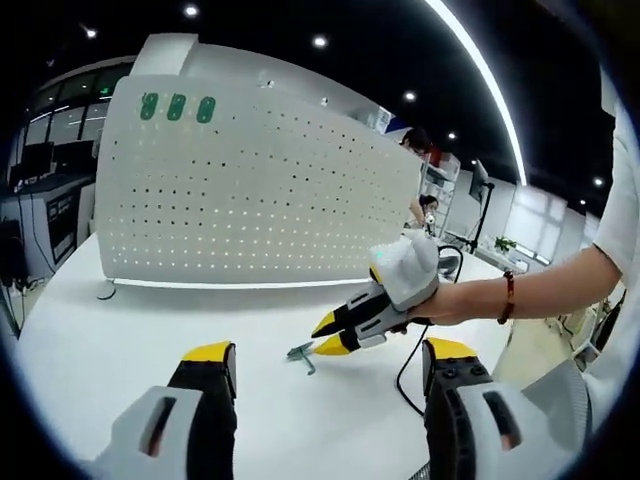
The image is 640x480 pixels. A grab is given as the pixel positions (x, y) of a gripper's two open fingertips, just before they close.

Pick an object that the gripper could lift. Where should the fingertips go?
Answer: [[283, 342], [316, 362]]

